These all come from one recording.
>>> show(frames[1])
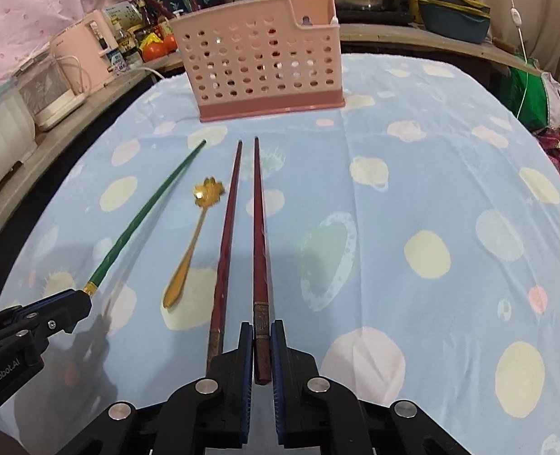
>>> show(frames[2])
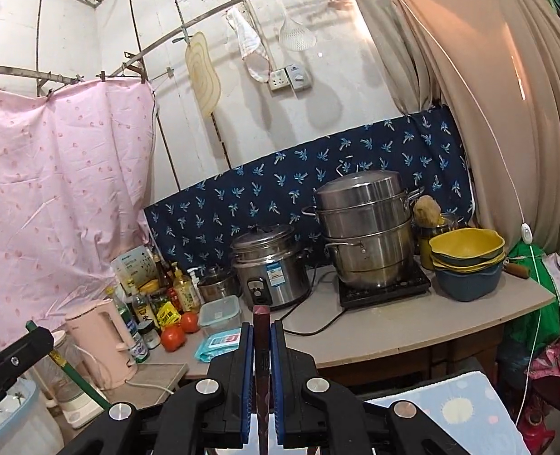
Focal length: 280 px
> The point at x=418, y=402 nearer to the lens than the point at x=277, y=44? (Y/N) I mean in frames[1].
Y
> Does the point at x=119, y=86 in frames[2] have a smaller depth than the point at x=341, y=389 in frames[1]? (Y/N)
N
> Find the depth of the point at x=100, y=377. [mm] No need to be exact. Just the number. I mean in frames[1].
141
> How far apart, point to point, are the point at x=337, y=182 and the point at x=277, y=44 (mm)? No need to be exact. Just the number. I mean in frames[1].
177
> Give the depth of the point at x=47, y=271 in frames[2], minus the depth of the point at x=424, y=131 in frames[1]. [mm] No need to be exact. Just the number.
409
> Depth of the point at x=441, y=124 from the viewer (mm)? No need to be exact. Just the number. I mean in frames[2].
930
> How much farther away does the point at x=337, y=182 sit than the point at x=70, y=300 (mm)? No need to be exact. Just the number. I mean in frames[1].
90
